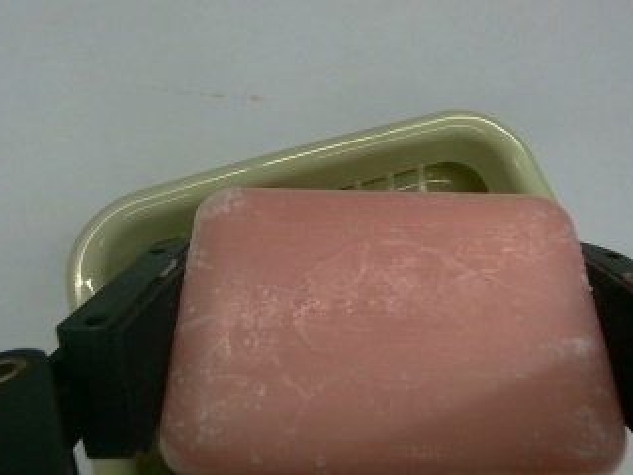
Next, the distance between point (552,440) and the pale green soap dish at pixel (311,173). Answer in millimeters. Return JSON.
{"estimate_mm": 80}
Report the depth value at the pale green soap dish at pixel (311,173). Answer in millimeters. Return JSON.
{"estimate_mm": 116}
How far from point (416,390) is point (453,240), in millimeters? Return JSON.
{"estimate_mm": 27}
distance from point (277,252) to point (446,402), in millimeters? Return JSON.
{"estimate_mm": 36}
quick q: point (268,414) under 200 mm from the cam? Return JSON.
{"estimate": true}
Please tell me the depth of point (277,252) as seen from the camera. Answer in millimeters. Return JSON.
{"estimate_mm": 74}
